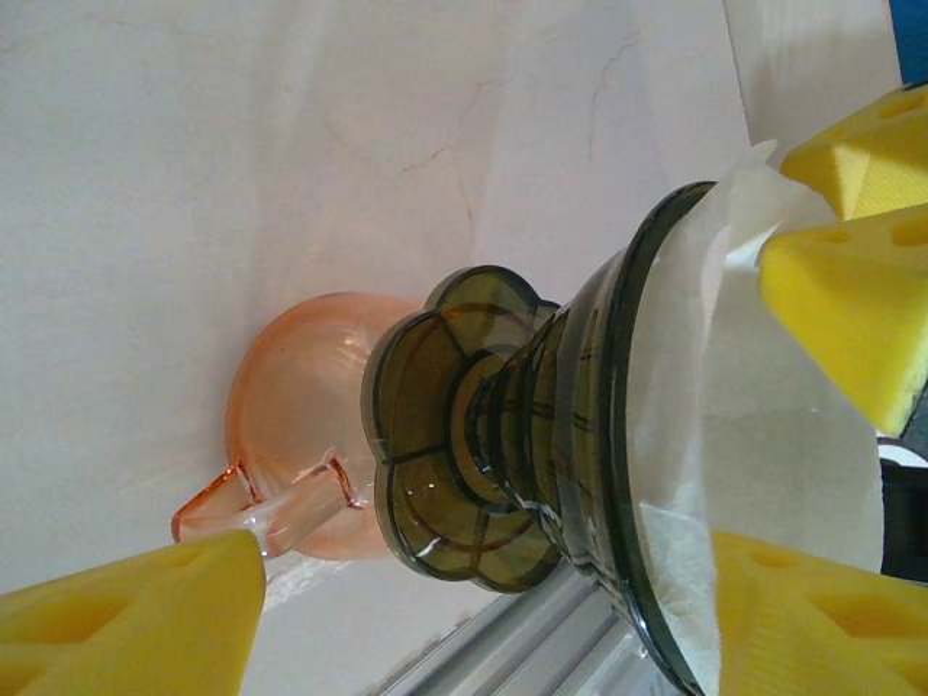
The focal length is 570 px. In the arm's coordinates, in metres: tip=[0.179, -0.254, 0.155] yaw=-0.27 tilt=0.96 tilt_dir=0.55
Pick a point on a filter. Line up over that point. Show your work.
Filter: at (725, 421)
Where the gripper would land: (275, 524)
Error right in the picture ~ 0.044 m
Error up in the picture ~ 0.022 m
Picture right, in the arm's axes = (cos(yaw), sin(yaw)) = (cos(-0.27), sin(-0.27)) = (0.964, -0.267)
Picture up, in the arm's axes = (-sin(yaw), cos(yaw)) = (0.267, 0.964)
Move = error right * picture right + error up * picture up = 0.044 * (0.964, -0.267) + 0.022 * (0.267, 0.964) = (0.048, 0.009) m
Target = tip + move = (0.179, -0.254) + (0.048, 0.009) = (0.227, -0.245) m
Length of the move = sqrt(0.048**2 + 0.009**2) = 0.049 m
Lined up already (within 0.02 m)? 0.049 >= 0.02, so no
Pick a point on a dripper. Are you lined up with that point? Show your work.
Dripper: at (566, 421)
Where the gripper would land: (275, 524)
Error right in the picture ~ 0.018 m
Error up in the picture ~ 0.023 m
Picture right, in the arm's axes = (cos(yaw), sin(yaw)) = (cos(-0.27), sin(-0.27)) = (0.964, -0.267)
Picture up, in the arm's axes = (-sin(yaw), cos(yaw)) = (0.267, 0.964)
Move = error right * picture right + error up * picture up = 0.018 * (0.964, -0.267) + 0.023 * (0.267, 0.964) = (0.023, 0.017) m
Target = tip + move = (0.179, -0.254) + (0.023, 0.017) = (0.202, -0.237) m
Length of the move = sqrt(0.023**2 + 0.017**2) = 0.029 m
Lined up (within 0.02 m)? 0.029 >= 0.02, so no
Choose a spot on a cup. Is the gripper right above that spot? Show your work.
Cup: at (290, 406)
Where the gripper would land: (275, 524)
Error right in the picture ~ 0.033 m
Error up in the picture ~ 0.036 m
Picture right, in the arm's axes = (cos(yaw), sin(yaw)) = (cos(-0.27), sin(-0.27)) = (0.964, -0.267)
Picture up, in the arm's axes = (-sin(yaw), cos(yaw)) = (0.267, 0.964)
Move = error right * picture right + error up * picture up = 0.033 * (0.964, -0.267) + 0.036 * (0.267, 0.964) = (0.041, 0.026) m
Target = tip + move = (0.179, -0.254) + (0.041, 0.026) = (0.220, -0.228) m
Length of the move = sqrt(0.041**2 + 0.026**2) = 0.049 m
Lined up (within 0.02 m)? 0.049 >= 0.02, so no
